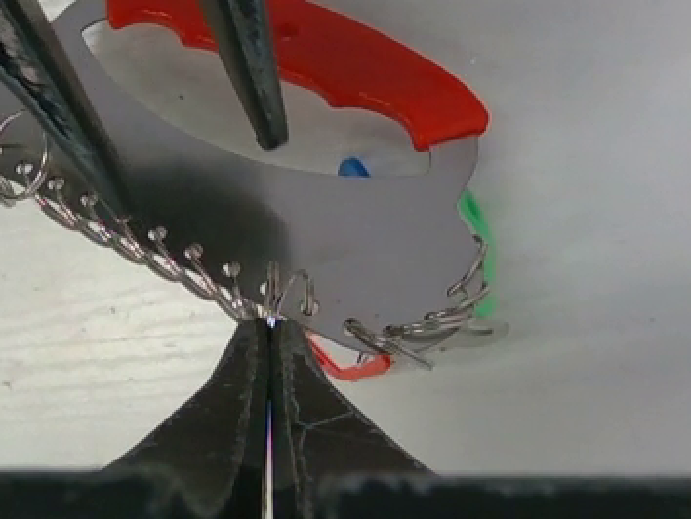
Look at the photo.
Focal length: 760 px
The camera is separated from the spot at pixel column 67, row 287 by 234mm.
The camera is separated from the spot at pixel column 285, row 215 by 172mm.
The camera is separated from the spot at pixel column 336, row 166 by 225mm.
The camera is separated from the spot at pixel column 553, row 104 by 221mm.
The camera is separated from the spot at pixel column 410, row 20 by 218mm.
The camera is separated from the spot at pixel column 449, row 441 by 237mm.
